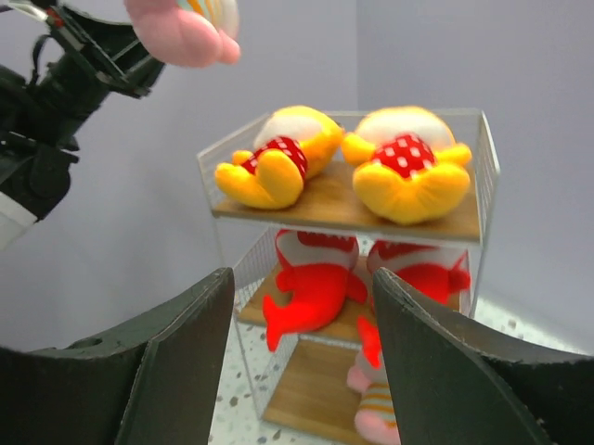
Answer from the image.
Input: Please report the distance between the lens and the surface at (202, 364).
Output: It's roughly 10.4 cm from the lens.
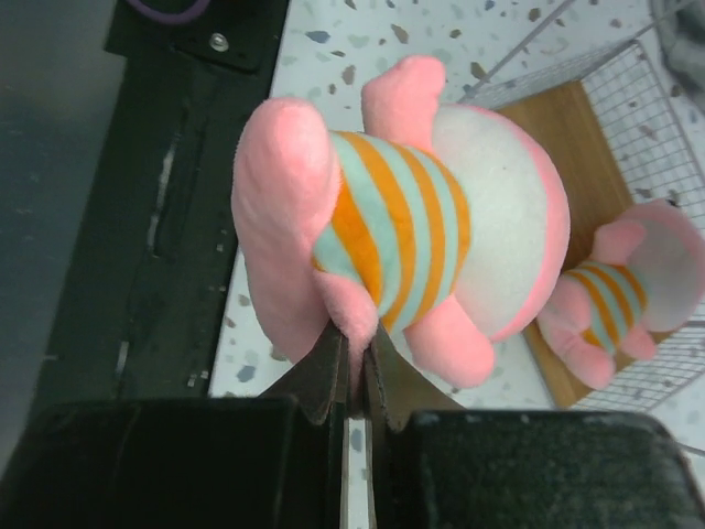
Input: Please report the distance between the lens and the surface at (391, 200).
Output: It's roughly 13.9 cm from the lens.
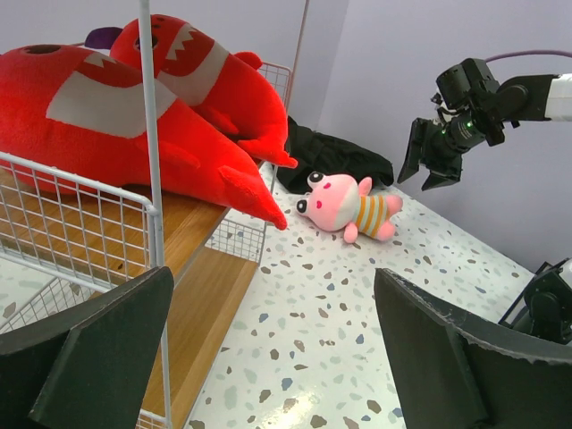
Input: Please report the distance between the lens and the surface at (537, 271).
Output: It's roughly 76.2 cm from the lens.
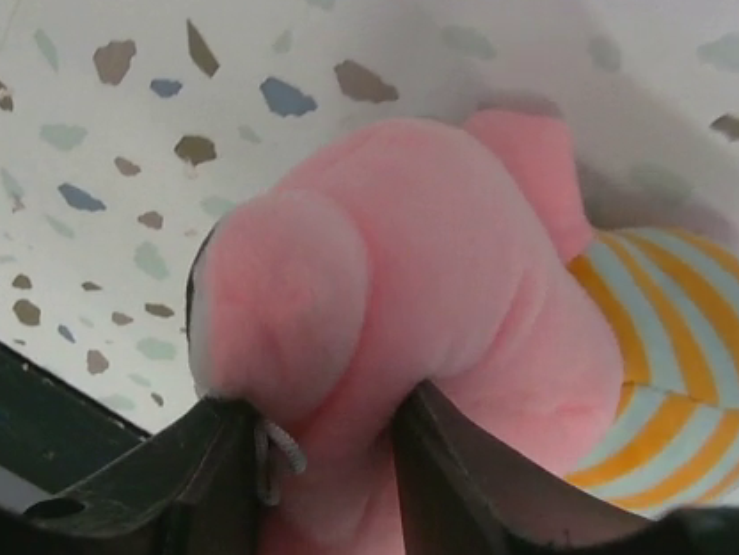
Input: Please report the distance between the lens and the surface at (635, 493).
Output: It's roughly 19.5 cm from the lens.
